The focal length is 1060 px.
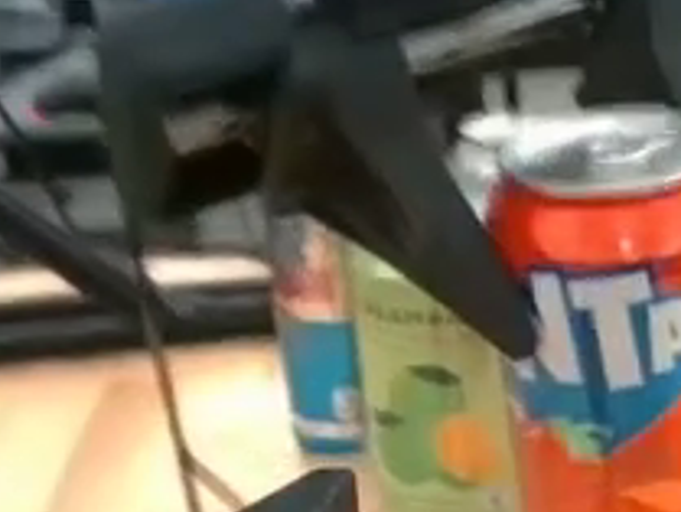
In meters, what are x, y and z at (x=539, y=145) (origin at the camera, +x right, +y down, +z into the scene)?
(0.047, -0.026, 0.247)

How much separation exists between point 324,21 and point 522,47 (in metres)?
0.067

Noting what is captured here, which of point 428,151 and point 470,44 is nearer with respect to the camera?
point 428,151

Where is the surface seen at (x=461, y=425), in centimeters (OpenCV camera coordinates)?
(4.1, 5.8, 35.6)

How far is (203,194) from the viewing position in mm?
272

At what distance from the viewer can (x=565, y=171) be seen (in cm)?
23.5

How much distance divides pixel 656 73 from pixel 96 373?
0.477 m

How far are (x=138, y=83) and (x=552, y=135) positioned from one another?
0.092 meters

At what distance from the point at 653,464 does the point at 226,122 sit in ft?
0.417

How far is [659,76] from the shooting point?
0.901ft

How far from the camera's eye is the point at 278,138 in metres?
0.259

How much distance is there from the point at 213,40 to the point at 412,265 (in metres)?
0.066

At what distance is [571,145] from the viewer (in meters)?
0.244

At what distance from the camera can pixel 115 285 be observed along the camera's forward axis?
70.7cm

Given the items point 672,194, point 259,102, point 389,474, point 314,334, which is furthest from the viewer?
point 314,334

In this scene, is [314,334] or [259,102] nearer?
[259,102]

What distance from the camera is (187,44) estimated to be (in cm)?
23.8

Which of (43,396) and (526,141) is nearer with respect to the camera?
(526,141)

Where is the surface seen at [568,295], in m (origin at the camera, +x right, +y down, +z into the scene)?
(0.051, 0.009, 0.233)

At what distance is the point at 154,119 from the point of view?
244 millimetres

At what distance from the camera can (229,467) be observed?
1.525 feet

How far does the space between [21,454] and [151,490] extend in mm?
89

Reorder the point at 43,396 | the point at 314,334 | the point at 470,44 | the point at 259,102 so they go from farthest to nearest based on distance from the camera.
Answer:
the point at 43,396
the point at 314,334
the point at 470,44
the point at 259,102
